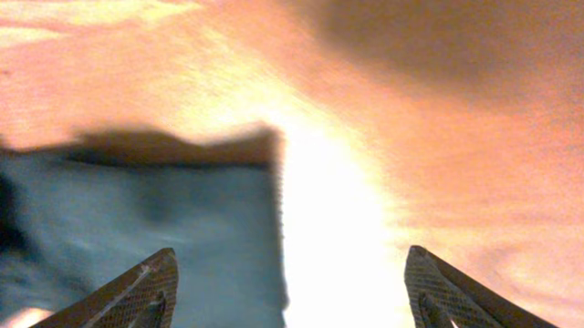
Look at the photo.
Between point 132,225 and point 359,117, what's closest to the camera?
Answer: point 359,117
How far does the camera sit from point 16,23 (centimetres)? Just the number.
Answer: 20.2
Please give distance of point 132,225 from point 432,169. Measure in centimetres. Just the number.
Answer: 21.9
